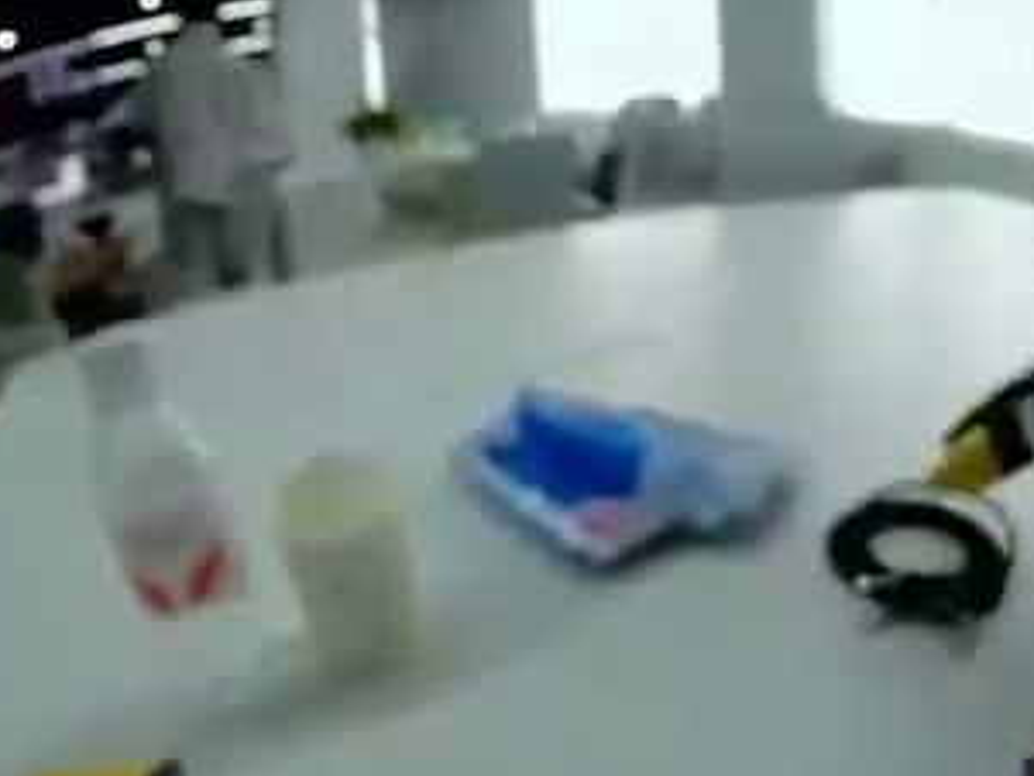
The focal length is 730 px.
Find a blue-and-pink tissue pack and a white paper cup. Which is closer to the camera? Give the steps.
Blue-and-pink tissue pack: at (613, 482), depth ≈ 42.7 cm
White paper cup: at (338, 516), depth ≈ 30.3 cm
Comparison: 30.3 < 42.7
Closer to the camera: white paper cup
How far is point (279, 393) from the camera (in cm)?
63.8
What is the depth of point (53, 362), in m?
0.815
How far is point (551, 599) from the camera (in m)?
0.372
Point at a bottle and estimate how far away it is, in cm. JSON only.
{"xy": [163, 509], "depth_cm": 25.0}
